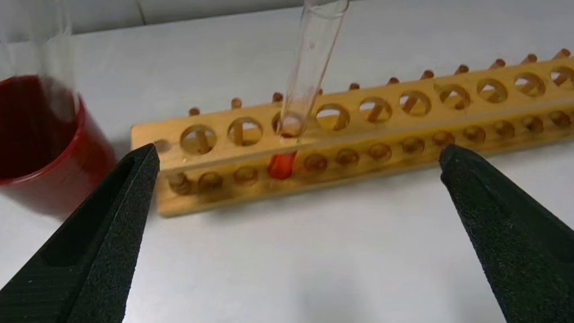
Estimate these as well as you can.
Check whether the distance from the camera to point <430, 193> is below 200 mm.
no

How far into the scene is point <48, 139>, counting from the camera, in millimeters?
Somewhere near 265 mm.

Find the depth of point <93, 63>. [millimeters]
It's about 356 mm away.

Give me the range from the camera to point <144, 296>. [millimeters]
It's 263 mm away.

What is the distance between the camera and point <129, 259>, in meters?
The camera is 0.092 m from point <129, 259>.

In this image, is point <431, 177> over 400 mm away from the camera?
no

